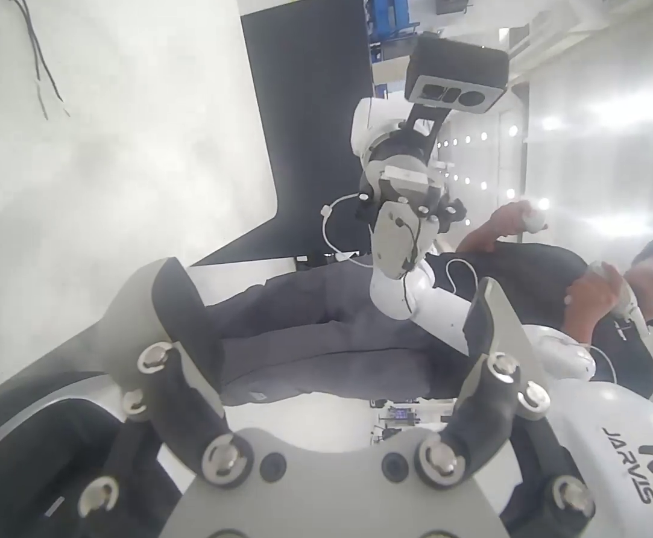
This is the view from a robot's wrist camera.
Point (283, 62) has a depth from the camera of 810 millimetres.
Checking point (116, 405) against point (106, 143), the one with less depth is point (106, 143).
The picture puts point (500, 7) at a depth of 4381 millimetres.
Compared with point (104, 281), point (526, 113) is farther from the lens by 5291 millimetres.
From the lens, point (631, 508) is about 190 millimetres away.
